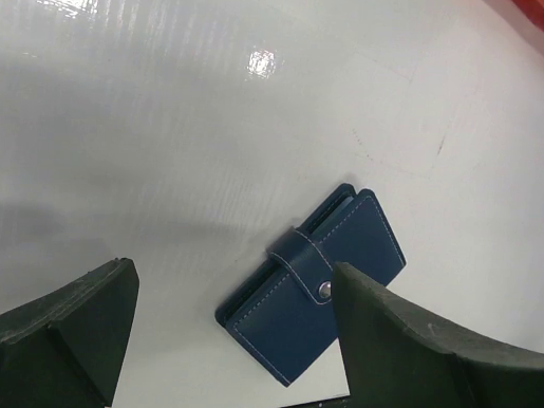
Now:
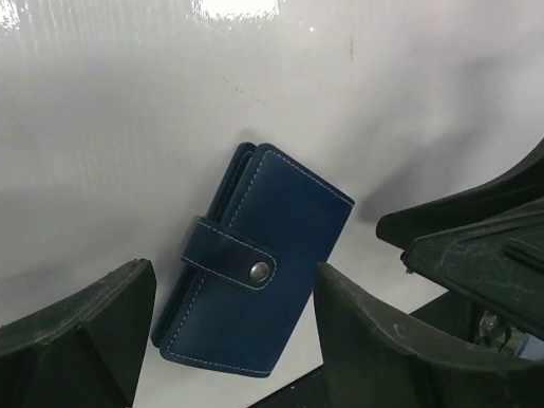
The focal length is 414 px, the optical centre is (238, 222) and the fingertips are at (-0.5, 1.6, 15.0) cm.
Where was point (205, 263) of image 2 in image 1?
[291, 264]
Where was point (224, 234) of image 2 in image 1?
[315, 246]
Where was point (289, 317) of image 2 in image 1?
[326, 340]
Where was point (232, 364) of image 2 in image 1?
[272, 362]
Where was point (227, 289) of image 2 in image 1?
[297, 293]
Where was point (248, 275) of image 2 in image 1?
[317, 288]
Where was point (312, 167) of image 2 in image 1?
[391, 223]
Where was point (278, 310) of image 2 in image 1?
[321, 329]
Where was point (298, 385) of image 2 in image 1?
out of view
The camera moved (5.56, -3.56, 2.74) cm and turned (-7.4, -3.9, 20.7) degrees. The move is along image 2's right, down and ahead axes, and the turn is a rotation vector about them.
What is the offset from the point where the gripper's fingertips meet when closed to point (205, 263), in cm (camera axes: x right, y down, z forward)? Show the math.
Match in image 1: (291, 264)
Lens distortion: small
Without the rotation = (291, 264) rotated by (7.4, 3.9, -20.7) degrees = (321, 185)
Parallax in x = 321 - 205 = 116 px
Pixels from centre = 321 - 238 = 83 px
Depth = (focal length * move right - pixels from centre * move ahead) / parallax = (414 * 5.56 - 83 * 2.74) / 116 = (2301.84 - 227.42) / 116 = 2074.42 / 116 = 17.9 cm
Right of the camera = (x - centre x) * depth / focal length = (205 - 238) * 17.9 / 414 = -1.4 cm
Down from the camera = (y - centre y) * depth / focal length = (263 - 222) * 17.9 / 414 = 1.8 cm
Offset = (right, down, depth) - fingertips = (-1.4, 1.8, 17.9) - (-0.5, 1.6, 15.0) = (-0.9, 0.2, 2.9) cm
Between the fingers? no
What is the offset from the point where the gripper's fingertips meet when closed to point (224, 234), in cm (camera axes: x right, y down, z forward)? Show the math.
Match in image 1: (315, 246)
Lens distortion: small
Without the rotation = (315, 246) rotated by (7.4, 3.9, -20.7) degrees = (338, 159)
Parallax in x = 338 - 224 = 114 px
Pixels from centre = 338 - 238 = 100 px
Depth = (focal length * move right - pixels from centre * move ahead) / parallax = (414 * 5.56 - 100 * 2.74) / 114 = (2301.84 - 274) / 114 = 2027.84 / 114 = 17.8 cm
Right of the camera = (x - centre x) * depth / focal length = (224 - 238) * 17.8 / 414 = -0.6 cm
Down from the camera = (y - centre y) * depth / focal length = (234 - 222) * 17.8 / 414 = 0.5 cm
Offset = (right, down, depth) - fingertips = (-0.6, 0.5, 17.8) - (-0.5, 1.6, 15.0) = (-0.1, -1.1, 2.8) cm
Between the fingers? no
